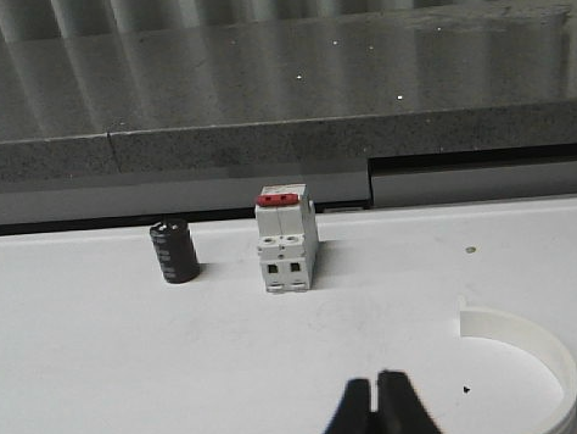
> To guide a person at the camera from the black cylinder @ [171, 234] to the white breaker, do I say go left or right?
Right
> A vertical partition drawn in the image halfway between the black cylinder @ [171, 234] and the white breaker splits the picture in two. Which part holds the black cylinder @ [171, 234]: left or right?
Left
